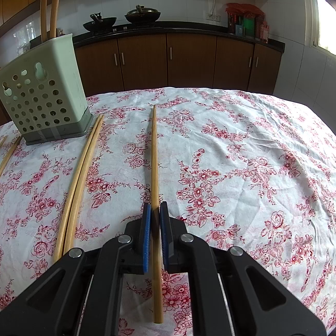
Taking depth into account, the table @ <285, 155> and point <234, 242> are 14.3 centimetres apart.
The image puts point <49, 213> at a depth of 12.3 centimetres.
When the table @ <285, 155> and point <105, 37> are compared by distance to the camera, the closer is the table @ <285, 155>.
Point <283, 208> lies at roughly 12.9 centimetres from the camera.
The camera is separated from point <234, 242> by 11.2 centimetres.
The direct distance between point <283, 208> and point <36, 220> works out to 25.4 centimetres.
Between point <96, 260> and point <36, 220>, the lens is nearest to point <96, 260>.
